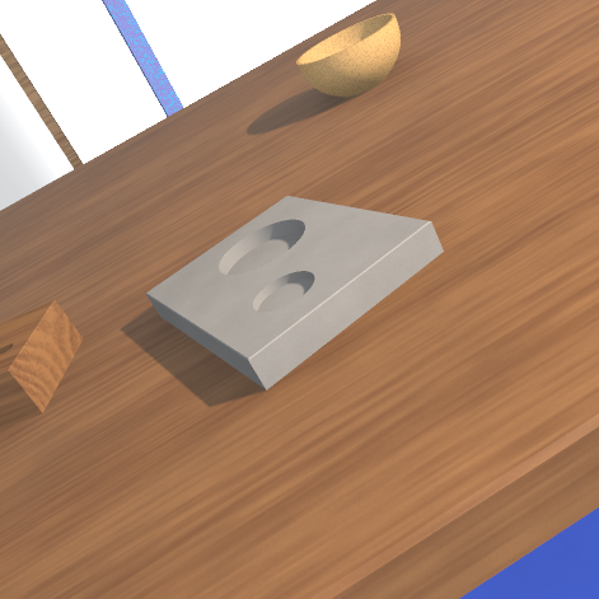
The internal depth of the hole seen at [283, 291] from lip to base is 0.004m.
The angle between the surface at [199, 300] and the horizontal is 0°.
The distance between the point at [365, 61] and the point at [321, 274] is 0.305m.
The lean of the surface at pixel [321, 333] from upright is 0°.
